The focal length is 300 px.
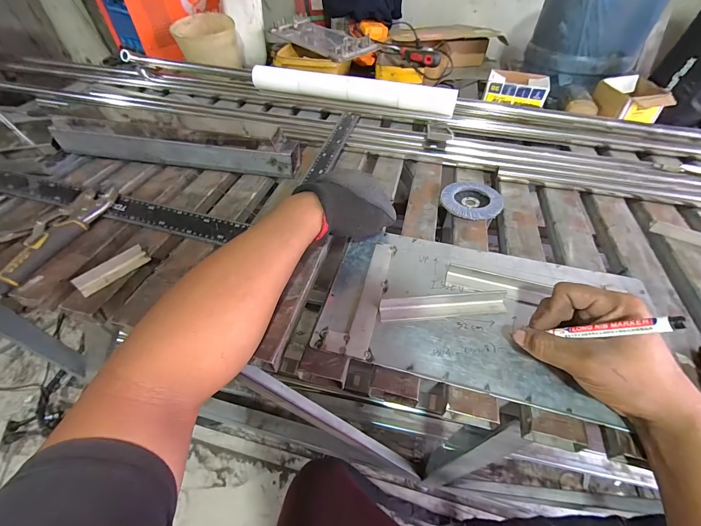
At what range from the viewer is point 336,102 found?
70.8 cm

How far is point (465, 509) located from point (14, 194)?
1298 mm

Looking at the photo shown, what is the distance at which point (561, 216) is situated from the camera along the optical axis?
1.587ft

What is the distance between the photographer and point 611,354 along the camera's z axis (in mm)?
251

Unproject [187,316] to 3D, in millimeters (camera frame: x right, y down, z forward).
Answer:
(-144, 47, 266)

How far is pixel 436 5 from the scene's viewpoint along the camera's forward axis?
1.048m

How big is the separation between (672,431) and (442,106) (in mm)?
637

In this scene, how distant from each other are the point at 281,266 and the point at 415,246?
7.94 inches

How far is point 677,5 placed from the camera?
88.1cm

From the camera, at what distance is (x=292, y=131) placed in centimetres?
60.0

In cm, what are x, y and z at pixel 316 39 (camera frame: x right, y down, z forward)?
(-10.7, -69.9, 94.1)

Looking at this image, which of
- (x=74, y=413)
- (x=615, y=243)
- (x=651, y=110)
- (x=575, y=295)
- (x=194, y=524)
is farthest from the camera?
(x=194, y=524)

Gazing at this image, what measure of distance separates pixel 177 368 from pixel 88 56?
156.1 cm

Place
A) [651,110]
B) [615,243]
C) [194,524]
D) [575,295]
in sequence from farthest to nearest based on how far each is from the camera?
[194,524] → [651,110] → [615,243] → [575,295]

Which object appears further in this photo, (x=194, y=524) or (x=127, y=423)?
(x=194, y=524)

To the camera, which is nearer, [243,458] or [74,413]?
[74,413]

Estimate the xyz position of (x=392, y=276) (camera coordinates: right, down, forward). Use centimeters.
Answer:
(5.5, 1.7, 39.3)

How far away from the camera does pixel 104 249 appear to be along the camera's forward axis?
424 millimetres

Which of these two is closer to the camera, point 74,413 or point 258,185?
point 74,413

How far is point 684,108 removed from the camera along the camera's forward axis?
638 mm

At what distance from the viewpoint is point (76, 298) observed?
0.362 meters

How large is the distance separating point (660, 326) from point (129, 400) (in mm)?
417

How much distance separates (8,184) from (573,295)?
800mm
